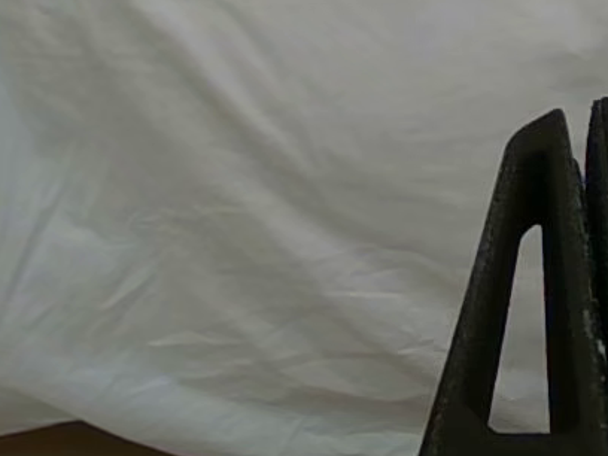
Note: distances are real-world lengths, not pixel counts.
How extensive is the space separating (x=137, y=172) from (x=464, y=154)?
0.199 metres

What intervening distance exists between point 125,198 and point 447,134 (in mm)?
209

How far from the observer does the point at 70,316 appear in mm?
660

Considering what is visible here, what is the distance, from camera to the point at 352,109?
542 mm

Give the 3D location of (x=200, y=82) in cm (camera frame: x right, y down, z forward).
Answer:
(-5.5, -8.1, 56.3)

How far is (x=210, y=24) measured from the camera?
55.5 cm

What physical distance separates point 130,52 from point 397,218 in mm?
176

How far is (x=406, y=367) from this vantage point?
2.008ft

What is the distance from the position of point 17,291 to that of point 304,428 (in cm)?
20.4

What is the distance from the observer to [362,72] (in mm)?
536

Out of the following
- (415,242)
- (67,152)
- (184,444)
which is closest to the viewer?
(415,242)

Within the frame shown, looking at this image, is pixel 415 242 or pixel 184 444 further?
pixel 184 444

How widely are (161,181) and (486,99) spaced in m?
0.204

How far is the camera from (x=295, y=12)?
0.541 metres

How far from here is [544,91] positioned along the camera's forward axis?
0.509 meters

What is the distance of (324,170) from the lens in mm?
560

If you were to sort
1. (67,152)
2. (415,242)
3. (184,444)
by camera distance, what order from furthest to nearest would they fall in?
(184,444) > (67,152) > (415,242)

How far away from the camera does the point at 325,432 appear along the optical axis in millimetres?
686

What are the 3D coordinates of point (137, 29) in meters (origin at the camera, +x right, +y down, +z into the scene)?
(-0.089, -0.111, 0.565)

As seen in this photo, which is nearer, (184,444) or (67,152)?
(67,152)

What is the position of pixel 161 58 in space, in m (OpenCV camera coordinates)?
(-0.076, -0.095, 0.567)

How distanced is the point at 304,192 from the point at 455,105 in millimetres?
103

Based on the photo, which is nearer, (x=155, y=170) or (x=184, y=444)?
(x=155, y=170)
